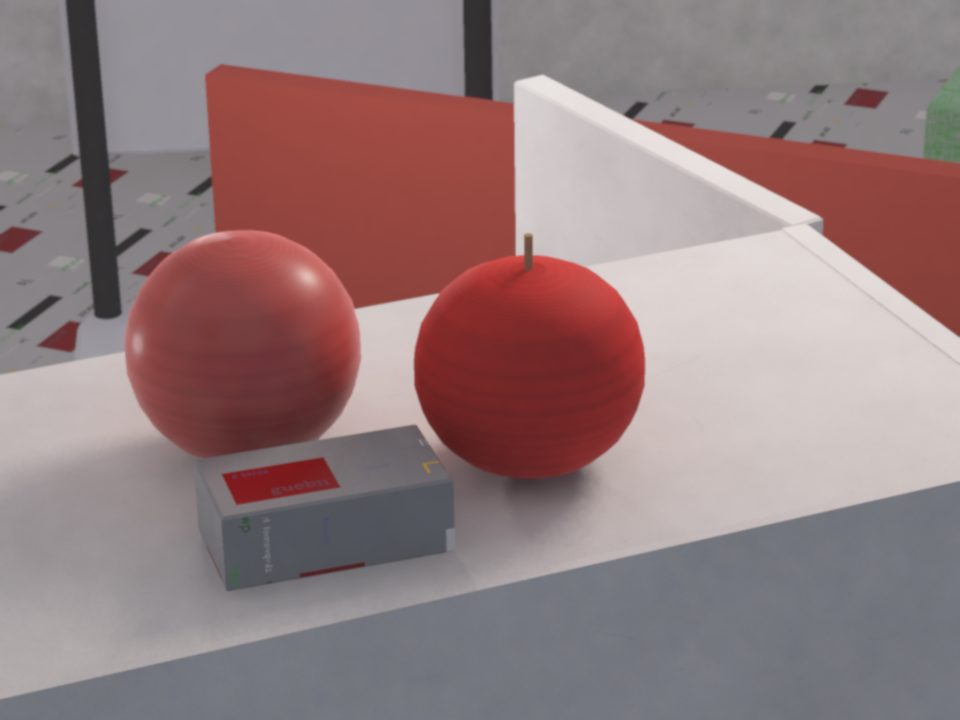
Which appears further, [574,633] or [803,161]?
[803,161]

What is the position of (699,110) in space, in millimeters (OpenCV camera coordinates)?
(375, -426, 4364)

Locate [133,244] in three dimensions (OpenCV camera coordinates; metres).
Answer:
(-0.527, -0.176, 3.891)

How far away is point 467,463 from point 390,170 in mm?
767

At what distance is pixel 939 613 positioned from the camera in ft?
2.41

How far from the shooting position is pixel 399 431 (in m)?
0.70

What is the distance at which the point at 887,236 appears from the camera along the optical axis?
4.513 feet

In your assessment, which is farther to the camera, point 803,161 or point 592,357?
point 803,161

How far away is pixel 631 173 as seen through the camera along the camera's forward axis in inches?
37.69

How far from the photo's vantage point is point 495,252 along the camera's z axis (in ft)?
4.85

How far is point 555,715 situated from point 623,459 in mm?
80

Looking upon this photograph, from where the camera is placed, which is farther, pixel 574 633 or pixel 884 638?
pixel 884 638

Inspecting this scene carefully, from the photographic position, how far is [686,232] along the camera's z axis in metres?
0.94

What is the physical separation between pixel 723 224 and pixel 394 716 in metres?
0.30

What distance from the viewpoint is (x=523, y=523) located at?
0.70 meters

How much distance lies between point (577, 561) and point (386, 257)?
84.1cm

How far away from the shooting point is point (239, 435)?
700 mm
